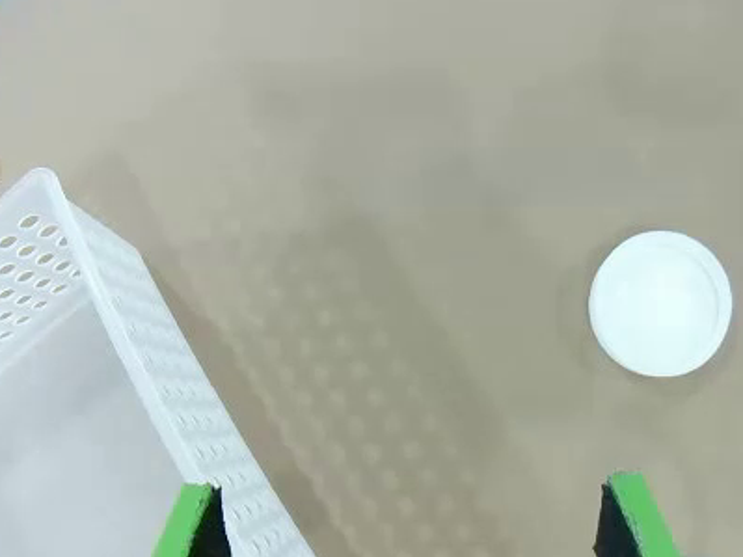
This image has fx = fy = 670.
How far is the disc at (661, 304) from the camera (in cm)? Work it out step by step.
Real span ≈ 5.5 cm
Opposite edges: (661, 231), (661, 377)
Span in the image = 377 - 231 = 146 px
Distance = focal length × real span / span in the image = 670 × 5.5 / 146 = 25.2 cm
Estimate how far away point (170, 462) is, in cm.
25.4
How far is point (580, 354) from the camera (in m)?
0.25
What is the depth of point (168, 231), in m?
0.27
